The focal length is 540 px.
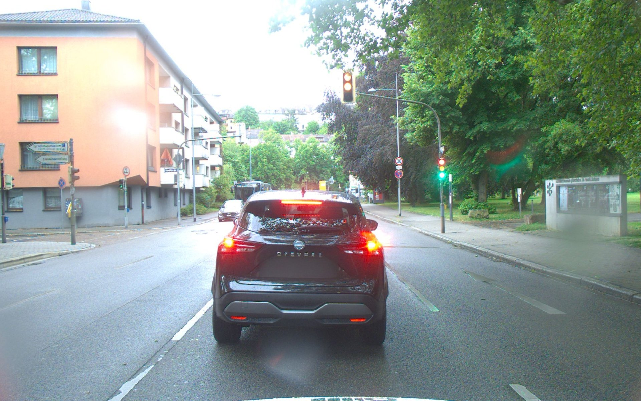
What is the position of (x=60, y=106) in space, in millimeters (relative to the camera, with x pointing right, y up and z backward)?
(-16217, 5259, -32951)

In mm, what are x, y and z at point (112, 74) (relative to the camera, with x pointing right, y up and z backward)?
(-13190, 7191, -33244)

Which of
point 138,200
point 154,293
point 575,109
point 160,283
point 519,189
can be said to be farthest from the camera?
point 519,189

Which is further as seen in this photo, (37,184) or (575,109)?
(37,184)

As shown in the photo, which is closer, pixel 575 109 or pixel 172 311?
pixel 172 311

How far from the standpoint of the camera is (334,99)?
63.3 metres

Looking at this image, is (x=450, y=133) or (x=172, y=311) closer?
(x=172, y=311)

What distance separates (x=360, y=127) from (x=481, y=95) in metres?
25.4

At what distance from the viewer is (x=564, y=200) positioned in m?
19.7

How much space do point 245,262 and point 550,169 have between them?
1160 inches

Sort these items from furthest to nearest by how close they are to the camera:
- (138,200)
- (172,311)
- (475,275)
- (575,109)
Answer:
(138,200), (575,109), (475,275), (172,311)

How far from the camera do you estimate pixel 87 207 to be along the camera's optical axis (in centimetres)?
3336

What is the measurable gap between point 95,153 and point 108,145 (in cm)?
85

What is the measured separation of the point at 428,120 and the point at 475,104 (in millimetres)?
3359

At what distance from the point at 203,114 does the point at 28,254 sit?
40.3 metres

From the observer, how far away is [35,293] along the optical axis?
31.6ft

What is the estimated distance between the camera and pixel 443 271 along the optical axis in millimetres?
11807

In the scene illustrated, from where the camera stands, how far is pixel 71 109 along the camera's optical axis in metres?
33.0

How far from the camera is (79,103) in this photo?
109 feet

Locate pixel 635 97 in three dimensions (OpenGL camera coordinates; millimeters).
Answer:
(10066, 3089, -17518)

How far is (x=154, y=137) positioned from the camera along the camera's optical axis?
37.2 m

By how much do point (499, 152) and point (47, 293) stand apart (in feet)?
95.0

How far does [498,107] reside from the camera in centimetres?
3343
